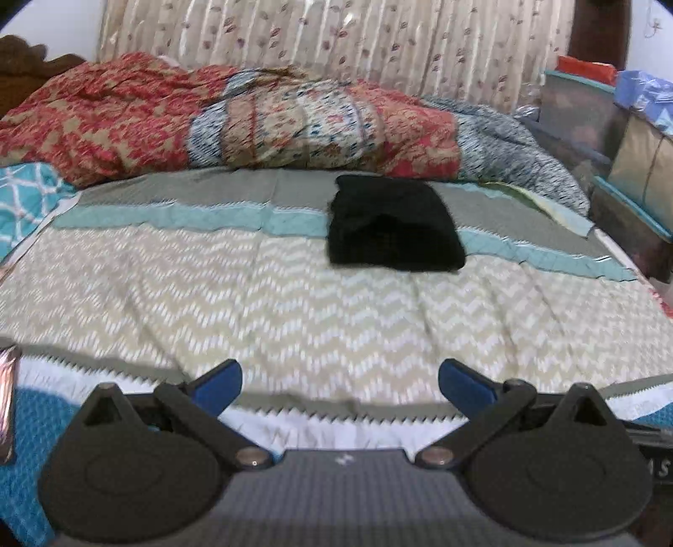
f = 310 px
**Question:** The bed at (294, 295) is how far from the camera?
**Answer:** It's 0.369 m away.

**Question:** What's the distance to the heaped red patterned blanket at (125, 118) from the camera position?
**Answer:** That's 0.586 m.

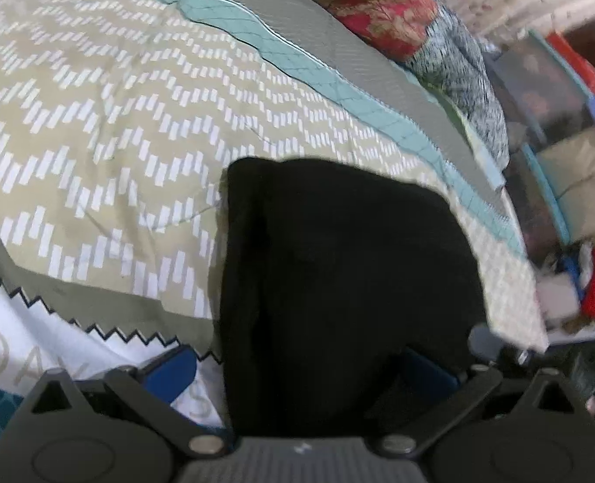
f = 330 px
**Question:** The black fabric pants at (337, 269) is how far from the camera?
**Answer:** It's 0.154 m away.

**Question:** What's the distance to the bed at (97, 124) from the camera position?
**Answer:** That's 0.147 m.

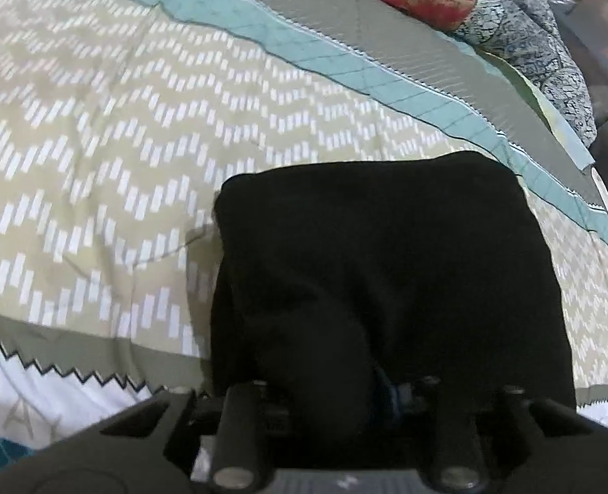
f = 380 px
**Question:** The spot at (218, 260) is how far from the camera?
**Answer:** It's 0.197 m away.

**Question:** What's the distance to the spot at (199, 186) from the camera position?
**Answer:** That's 0.213 m.

